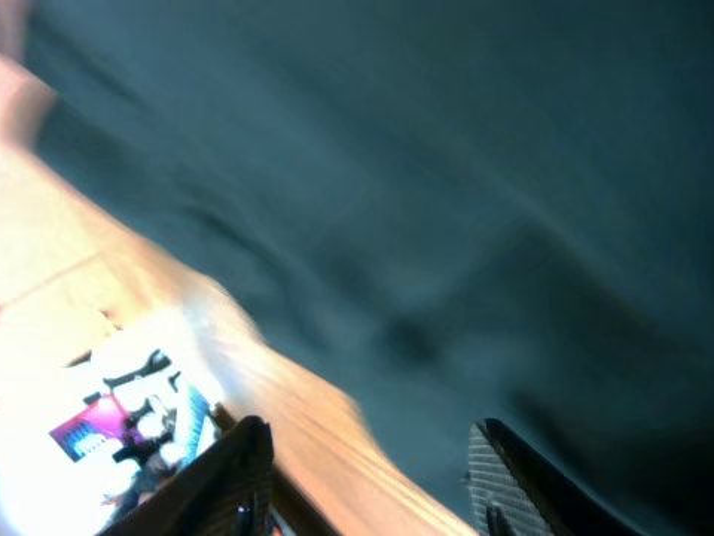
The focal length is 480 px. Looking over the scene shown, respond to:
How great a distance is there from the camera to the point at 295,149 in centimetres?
13.8

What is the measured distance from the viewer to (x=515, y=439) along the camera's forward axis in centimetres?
7.9

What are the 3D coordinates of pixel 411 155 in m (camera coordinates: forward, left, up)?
(0.109, -0.012, 0.026)

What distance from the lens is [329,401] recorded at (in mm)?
248

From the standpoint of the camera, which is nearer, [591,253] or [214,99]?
[591,253]

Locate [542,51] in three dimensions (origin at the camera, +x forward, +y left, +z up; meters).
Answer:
(0.074, -0.029, 0.034)

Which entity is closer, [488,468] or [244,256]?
[488,468]

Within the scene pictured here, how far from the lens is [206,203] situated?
189mm

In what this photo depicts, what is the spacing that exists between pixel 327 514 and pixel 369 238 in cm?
34.9

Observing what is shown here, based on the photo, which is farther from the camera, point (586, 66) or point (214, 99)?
point (214, 99)

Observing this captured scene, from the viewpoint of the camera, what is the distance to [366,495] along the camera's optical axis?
28.3 cm

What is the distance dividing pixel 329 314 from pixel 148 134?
0.327 ft

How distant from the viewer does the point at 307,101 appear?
12.4cm

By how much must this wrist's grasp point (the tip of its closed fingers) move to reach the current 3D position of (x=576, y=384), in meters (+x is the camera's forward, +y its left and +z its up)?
(0.008, -0.045, 0.009)

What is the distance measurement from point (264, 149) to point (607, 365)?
0.11 meters

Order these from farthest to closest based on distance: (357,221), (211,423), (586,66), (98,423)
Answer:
1. (98,423)
2. (211,423)
3. (357,221)
4. (586,66)

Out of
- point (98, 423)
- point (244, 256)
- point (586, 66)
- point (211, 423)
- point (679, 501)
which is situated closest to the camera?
point (586, 66)

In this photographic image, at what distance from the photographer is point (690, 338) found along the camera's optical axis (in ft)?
0.26

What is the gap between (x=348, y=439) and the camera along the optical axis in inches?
10.03

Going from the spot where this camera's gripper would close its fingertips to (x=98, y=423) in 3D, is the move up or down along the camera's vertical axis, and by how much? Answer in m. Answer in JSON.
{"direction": "down", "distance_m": 0.647}

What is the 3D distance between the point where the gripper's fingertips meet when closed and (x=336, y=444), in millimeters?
196

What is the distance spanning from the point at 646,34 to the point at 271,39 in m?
0.09

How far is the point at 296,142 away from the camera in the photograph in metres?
0.14

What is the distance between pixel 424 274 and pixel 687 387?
0.06 metres

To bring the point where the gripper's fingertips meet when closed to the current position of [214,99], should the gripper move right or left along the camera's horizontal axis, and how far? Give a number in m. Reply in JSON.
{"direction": "left", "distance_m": 0.046}

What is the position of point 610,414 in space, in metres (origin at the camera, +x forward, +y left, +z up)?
(0.099, -0.053, -0.031)
